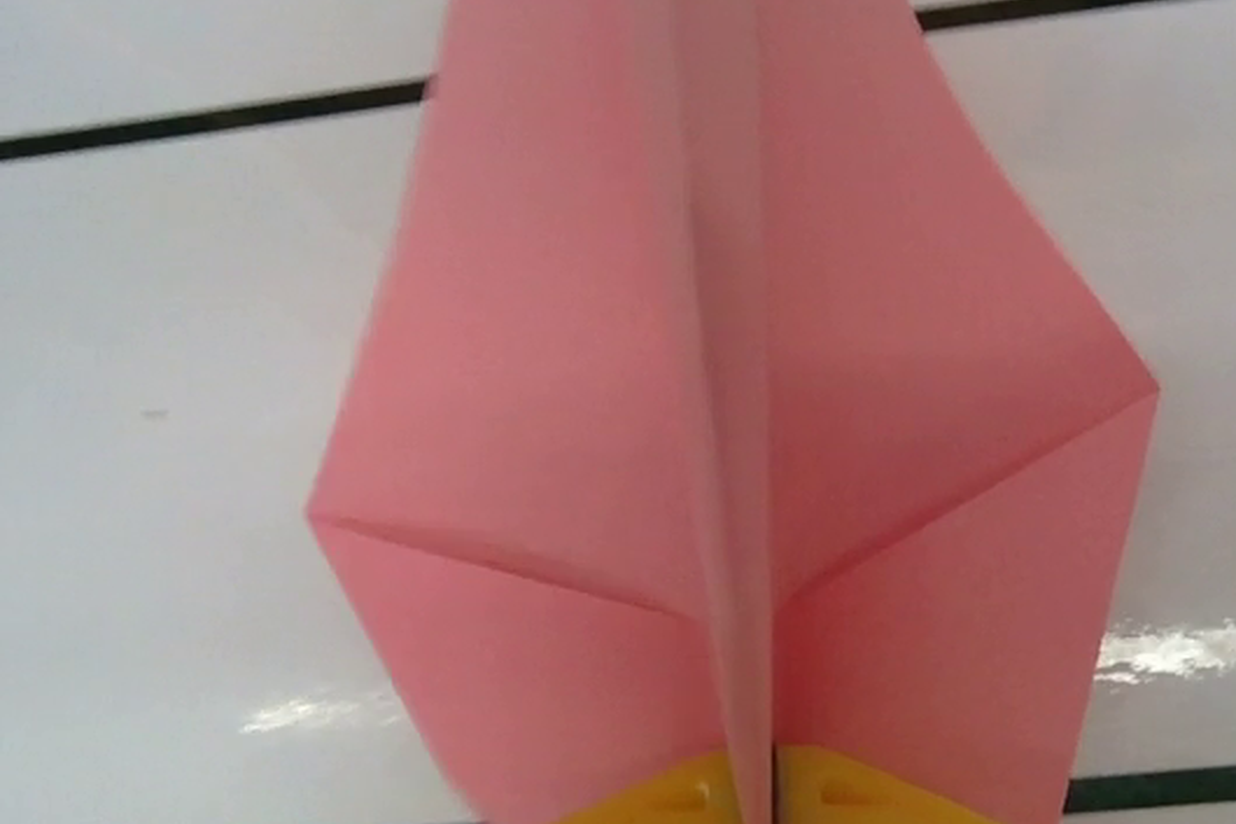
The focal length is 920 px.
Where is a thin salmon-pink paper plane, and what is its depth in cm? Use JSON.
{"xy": [738, 440], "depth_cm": 10.5}
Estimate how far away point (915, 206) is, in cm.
11.4
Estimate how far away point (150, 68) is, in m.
0.134
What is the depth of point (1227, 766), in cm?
10.4
